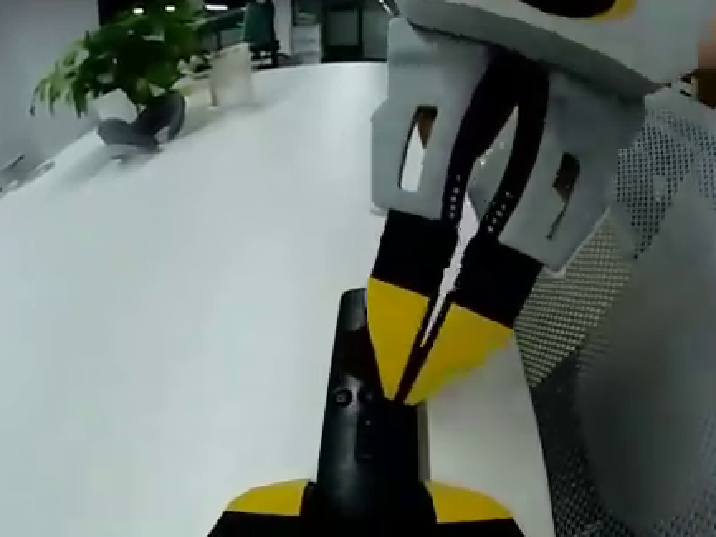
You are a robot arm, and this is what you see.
The picture puts the spot at pixel x=293, y=451 at a depth of 0.142 metres.
The distance from the camera to the spot at pixel x=272, y=473 is 0.133 metres.
Measured from the camera, the closer of the spot at pixel x=554, y=139 and the spot at pixel x=230, y=405 is the spot at pixel x=554, y=139.
The camera is separated from the spot at pixel x=369, y=402 by 0.135 metres.
Comparing the spot at pixel x=364, y=220 with the spot at pixel x=348, y=413, the nearer to the camera is the spot at pixel x=348, y=413.
A string stretched from the spot at pixel x=348, y=413 to the spot at pixel x=554, y=139 would measure 0.128 metres.
